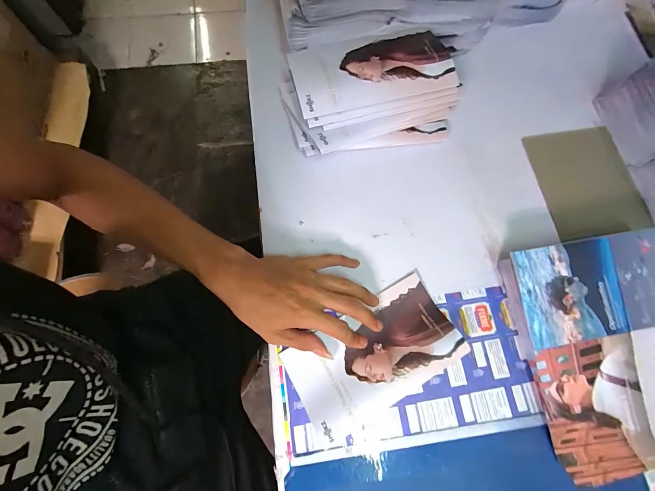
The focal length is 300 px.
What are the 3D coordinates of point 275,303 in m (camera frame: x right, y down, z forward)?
(-0.050, 0.056, 0.290)

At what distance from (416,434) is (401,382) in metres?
0.056

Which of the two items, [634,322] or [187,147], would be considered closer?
[634,322]

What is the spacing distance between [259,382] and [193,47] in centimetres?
165.2

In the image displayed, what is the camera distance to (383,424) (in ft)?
0.997

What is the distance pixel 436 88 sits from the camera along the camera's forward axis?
0.331m

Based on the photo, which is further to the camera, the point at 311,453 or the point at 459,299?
the point at 459,299

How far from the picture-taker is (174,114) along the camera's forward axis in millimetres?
1413

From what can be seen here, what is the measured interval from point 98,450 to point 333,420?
0.233m

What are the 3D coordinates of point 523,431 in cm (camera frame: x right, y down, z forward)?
(20.2, 19.1, 31.0)

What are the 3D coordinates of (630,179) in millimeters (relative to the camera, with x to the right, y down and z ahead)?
(388, -85, 386)

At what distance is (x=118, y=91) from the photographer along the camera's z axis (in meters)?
1.398

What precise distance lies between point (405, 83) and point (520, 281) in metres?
0.244

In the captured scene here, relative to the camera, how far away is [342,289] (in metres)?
0.311

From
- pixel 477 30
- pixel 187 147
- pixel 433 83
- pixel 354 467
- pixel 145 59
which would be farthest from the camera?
pixel 145 59

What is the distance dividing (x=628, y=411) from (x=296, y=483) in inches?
13.60

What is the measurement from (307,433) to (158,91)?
5.338ft

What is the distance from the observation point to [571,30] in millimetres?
466

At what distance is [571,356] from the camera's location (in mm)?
308

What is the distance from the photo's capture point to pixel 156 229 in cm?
31.8

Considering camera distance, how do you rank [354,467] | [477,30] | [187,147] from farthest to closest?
1. [187,147]
2. [477,30]
3. [354,467]

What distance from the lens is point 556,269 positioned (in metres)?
0.316

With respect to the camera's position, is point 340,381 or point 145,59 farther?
point 145,59
